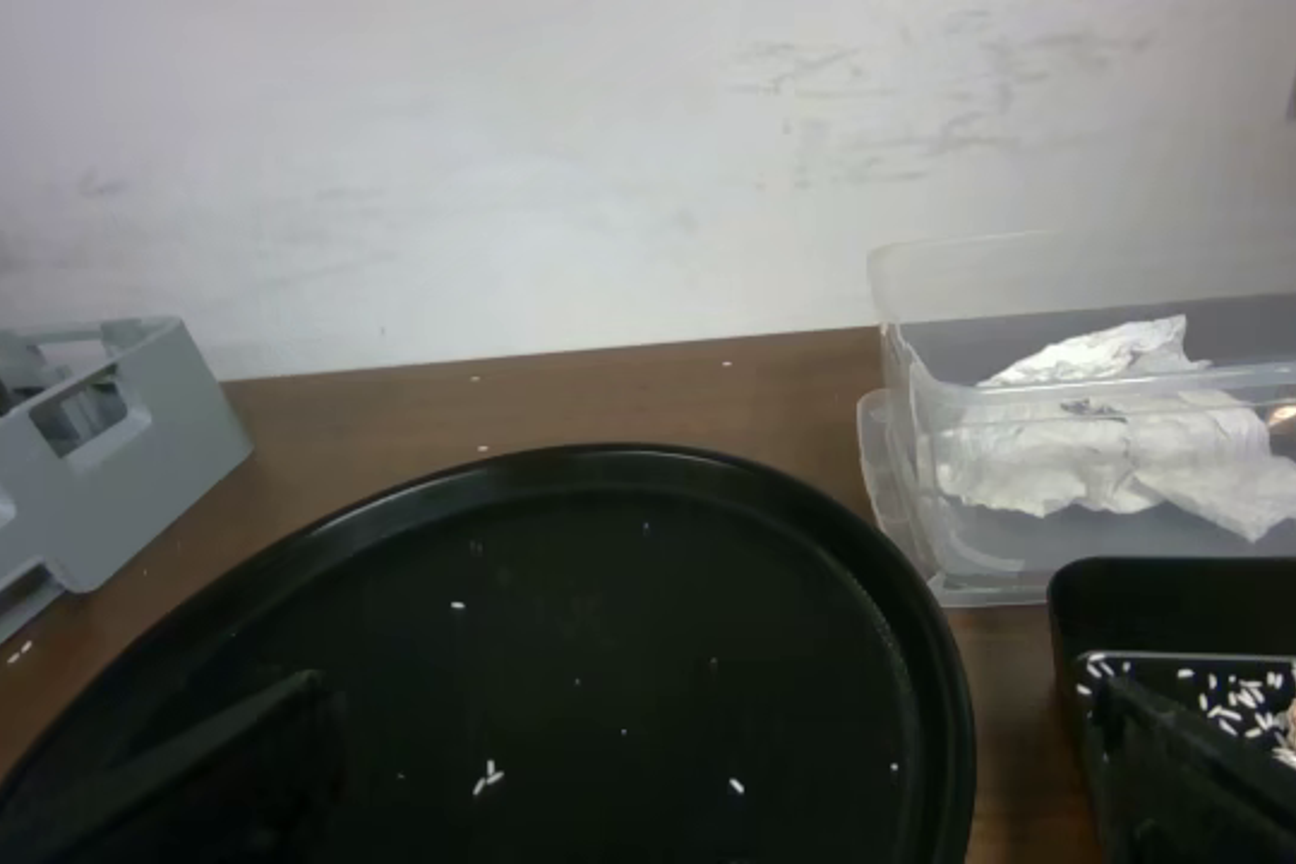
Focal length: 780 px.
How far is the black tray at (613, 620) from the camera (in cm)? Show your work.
Actual size ≈ 35.9 cm
Opposite edges: (126, 652), (957, 656)
Size in pixels = √((957 - 126)² + (656 - 652)²) = 831 px
Distance from the camera = focal length · actual size / size in pixels = 780 · 35.9 / 831 = 33.7 cm
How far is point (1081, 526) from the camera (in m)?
0.36
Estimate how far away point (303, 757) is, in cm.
8.6
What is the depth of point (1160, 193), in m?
0.55
